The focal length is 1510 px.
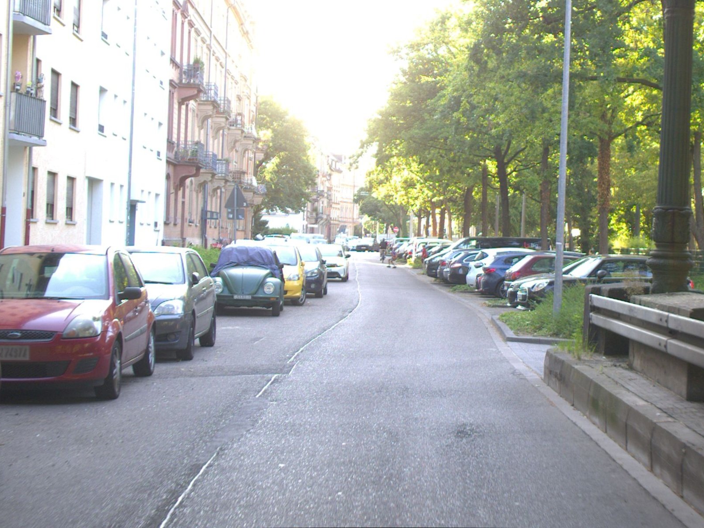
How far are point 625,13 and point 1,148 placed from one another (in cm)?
1383

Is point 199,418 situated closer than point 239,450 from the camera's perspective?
No

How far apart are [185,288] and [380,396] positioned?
523cm

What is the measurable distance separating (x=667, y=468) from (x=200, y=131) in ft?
218

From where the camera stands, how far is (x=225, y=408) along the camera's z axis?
14.0m

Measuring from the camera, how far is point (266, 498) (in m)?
9.07

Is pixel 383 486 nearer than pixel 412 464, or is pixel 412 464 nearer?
pixel 383 486

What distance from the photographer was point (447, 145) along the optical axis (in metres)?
67.6

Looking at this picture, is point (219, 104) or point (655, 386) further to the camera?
point (219, 104)

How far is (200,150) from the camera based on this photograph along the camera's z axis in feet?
230

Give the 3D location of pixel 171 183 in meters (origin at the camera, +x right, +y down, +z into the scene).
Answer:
(-7.56, -3.35, 63.23)

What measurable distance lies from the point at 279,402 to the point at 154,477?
4.78 metres

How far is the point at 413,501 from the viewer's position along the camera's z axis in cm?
900

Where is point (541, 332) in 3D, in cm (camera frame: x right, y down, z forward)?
(324, 117, 2577)

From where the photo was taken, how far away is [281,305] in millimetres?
31012

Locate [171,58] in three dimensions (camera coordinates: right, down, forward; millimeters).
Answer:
(-7366, -8329, 61730)

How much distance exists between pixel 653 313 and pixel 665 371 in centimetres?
60

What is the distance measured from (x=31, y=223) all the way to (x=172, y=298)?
18611 mm

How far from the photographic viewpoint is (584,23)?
2773 centimetres

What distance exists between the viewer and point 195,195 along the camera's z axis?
7489 cm

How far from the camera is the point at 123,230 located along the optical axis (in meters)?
51.1

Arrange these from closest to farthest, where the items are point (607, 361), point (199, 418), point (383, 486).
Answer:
point (383, 486)
point (199, 418)
point (607, 361)

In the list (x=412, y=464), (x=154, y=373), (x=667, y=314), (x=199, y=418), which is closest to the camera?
(x=412, y=464)
